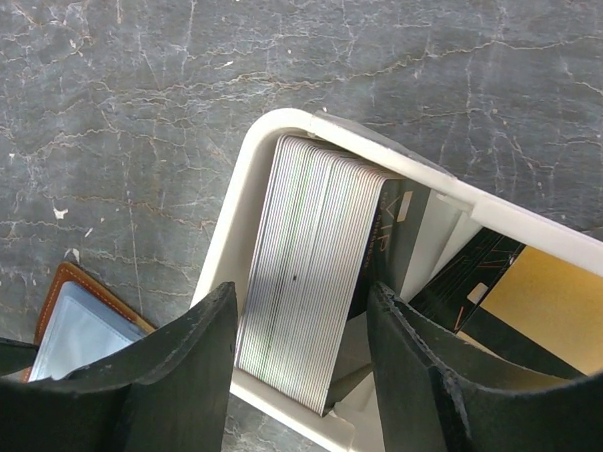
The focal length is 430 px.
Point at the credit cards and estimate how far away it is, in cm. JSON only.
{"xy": [314, 270], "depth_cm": 13.4}
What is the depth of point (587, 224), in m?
0.159
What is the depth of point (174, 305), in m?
0.231
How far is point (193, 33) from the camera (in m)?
0.198
